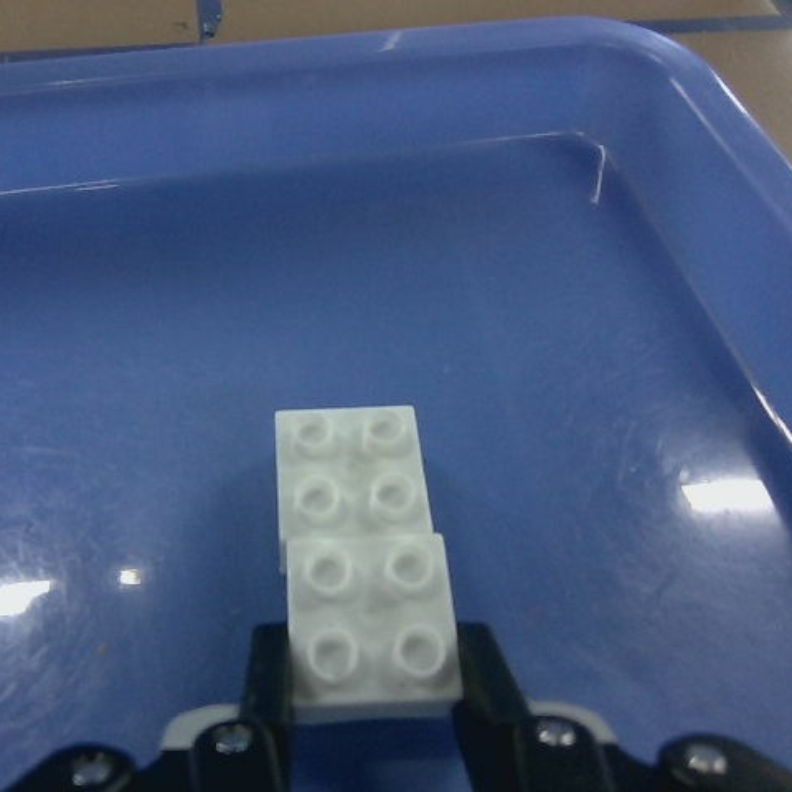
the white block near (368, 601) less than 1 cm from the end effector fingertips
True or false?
False.
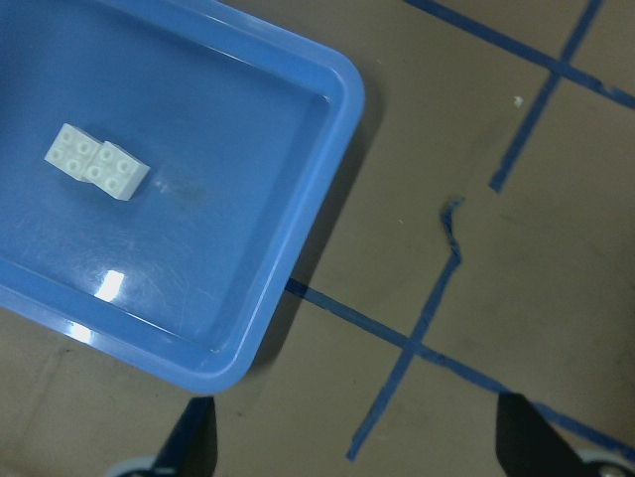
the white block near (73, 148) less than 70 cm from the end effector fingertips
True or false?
True.
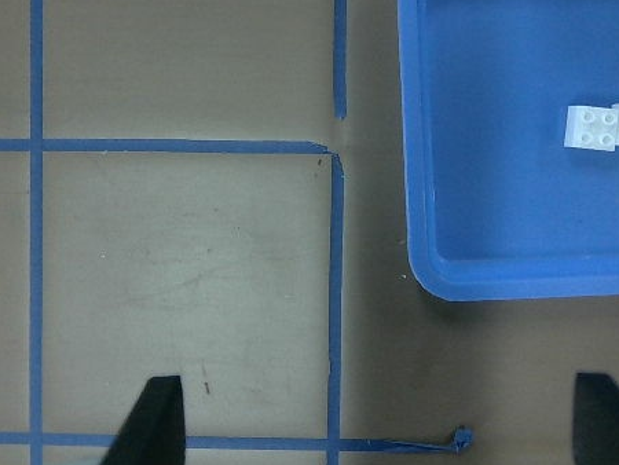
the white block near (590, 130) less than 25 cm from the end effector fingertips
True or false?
False.
